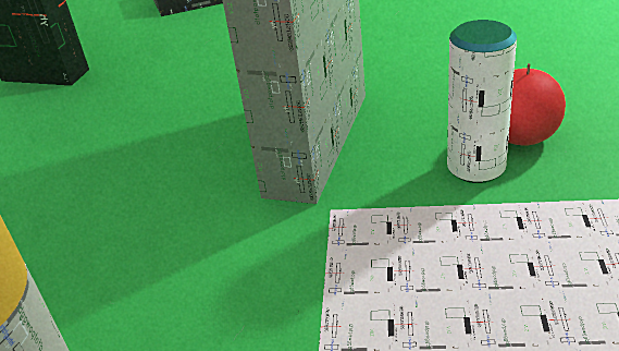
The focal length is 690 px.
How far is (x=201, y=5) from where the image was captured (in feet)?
3.234

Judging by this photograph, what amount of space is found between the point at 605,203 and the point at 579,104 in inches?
6.40

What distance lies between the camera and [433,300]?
0.500m

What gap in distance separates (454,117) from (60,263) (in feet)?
1.136

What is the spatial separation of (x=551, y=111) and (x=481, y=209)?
114mm

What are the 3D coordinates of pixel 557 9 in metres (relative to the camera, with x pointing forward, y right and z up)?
(0.878, 0.320, 0.215)

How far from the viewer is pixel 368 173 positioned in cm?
63.4

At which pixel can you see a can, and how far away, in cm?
[480,99], 55.1 cm

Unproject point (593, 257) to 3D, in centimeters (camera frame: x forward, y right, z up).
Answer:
(51.5, 21.9, -6.3)

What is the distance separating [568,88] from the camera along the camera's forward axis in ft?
2.356

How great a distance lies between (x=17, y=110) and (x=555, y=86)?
0.574 meters

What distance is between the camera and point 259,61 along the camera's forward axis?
0.536m

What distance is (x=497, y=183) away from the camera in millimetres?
602

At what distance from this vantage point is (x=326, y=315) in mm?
500

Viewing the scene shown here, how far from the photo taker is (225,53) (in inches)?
34.03
